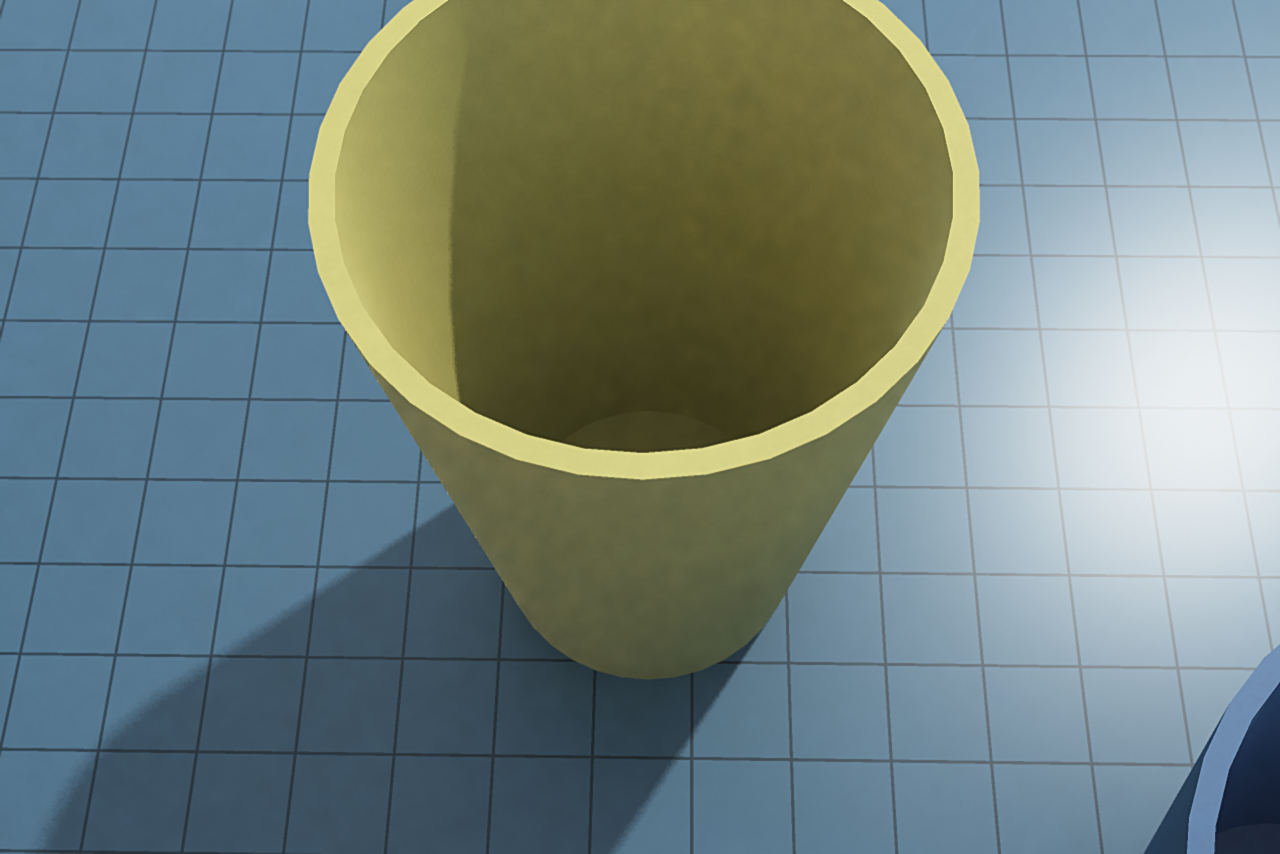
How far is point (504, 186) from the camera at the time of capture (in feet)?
0.697

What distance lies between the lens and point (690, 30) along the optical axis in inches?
7.72

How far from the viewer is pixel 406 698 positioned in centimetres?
25.7

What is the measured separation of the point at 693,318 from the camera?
0.821 ft

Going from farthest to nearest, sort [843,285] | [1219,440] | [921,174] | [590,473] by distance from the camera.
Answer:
[1219,440]
[843,285]
[921,174]
[590,473]

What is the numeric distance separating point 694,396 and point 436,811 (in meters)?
0.087

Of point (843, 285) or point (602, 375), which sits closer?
point (843, 285)

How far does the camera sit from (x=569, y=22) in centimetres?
19.4

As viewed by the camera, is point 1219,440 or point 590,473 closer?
point 590,473

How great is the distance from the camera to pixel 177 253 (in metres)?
0.299

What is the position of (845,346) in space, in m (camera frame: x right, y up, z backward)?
(0.030, 0.012, -0.217)

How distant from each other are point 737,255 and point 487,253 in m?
0.040

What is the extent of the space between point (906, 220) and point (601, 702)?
110 millimetres

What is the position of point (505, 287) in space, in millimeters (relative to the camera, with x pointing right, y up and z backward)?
(-21, 22, -229)

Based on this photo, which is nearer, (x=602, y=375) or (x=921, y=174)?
(x=921, y=174)

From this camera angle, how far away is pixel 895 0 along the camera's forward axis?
0.326m

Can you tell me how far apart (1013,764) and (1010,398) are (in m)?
0.071

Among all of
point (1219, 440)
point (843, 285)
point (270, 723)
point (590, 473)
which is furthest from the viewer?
point (1219, 440)

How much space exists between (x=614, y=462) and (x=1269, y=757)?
12.2 centimetres

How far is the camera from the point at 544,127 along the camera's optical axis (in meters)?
0.208

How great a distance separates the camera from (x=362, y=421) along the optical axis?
11.08 inches

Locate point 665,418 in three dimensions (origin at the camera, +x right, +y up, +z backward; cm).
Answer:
(0.5, 0.2, -27.6)

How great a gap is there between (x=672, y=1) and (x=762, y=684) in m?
0.122
